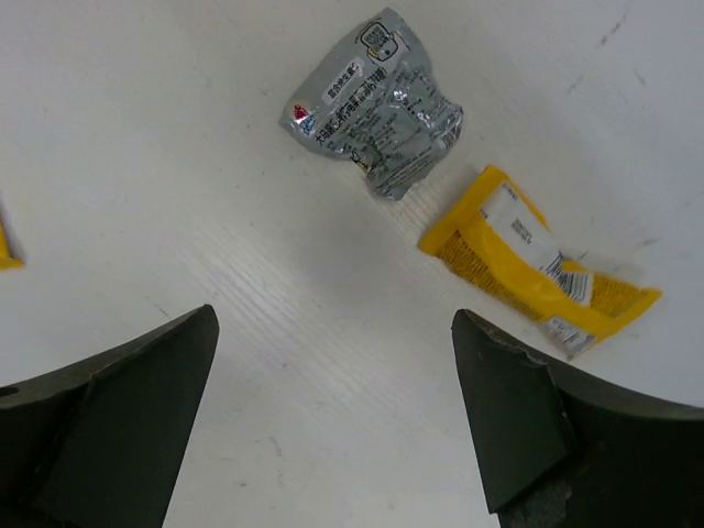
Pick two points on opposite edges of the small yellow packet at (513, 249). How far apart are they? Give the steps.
Real size ≈ 11.9 cm
Endpoints: (455, 205), (619, 330)
Size in the image = sqrt((619 - 455)^2 + (330 - 205)^2) = 206 px
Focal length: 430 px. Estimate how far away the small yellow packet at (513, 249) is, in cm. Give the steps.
Depth = focal length * real size / size in the image = 430 * 11.9 / 206 = 24.8 cm
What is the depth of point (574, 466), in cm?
6.9
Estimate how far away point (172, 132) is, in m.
0.255
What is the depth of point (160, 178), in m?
0.260
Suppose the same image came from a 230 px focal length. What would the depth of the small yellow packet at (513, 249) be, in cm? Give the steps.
Depth = focal length * real size / size in the image = 230 * 11.9 / 206 = 13.3 cm
